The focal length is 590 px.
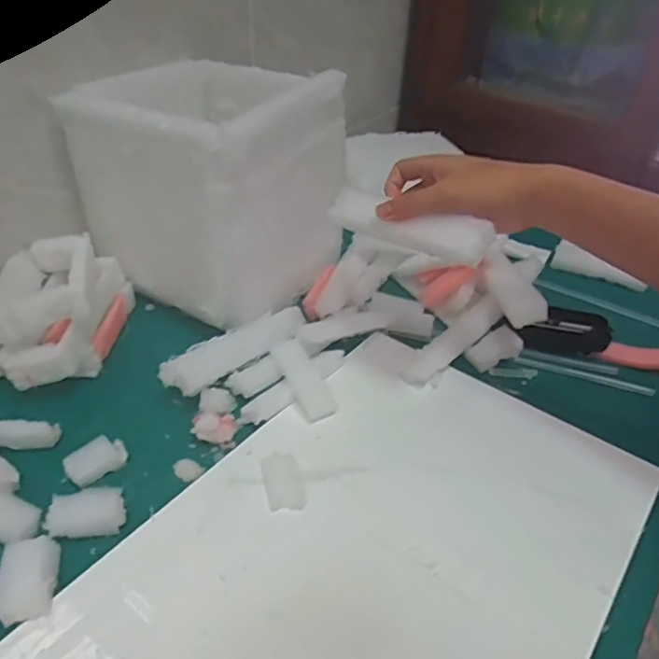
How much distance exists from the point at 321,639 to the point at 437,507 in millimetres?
137

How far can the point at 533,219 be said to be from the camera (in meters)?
0.466

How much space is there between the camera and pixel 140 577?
16.05 inches

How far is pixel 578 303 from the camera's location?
723 millimetres

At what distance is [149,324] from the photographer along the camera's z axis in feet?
2.138

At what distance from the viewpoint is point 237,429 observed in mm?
526

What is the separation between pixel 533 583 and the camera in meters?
0.423

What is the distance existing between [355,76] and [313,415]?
2.202ft

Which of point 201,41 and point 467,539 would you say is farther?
point 201,41

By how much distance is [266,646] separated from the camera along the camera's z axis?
15.01 inches

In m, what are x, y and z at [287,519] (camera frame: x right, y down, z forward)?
(-0.033, 0.146, 0.453)

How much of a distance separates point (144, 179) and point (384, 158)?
480mm

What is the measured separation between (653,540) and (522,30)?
2.887 feet

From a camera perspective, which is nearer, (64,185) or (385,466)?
(385,466)

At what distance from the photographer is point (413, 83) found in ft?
3.609

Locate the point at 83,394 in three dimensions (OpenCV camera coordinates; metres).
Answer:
(-0.238, 0.063, 0.568)

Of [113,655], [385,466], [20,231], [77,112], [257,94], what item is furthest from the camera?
[257,94]

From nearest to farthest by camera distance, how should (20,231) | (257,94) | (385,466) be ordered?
(385,466) < (20,231) < (257,94)

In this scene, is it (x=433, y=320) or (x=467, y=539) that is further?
(x=433, y=320)

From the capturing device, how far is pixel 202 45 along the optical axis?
0.714 m

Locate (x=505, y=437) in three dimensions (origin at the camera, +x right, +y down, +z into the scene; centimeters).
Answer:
(16.0, 9.8, 53.2)

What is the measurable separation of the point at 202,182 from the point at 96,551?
12.32 inches

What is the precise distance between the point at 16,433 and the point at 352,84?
75.2 centimetres
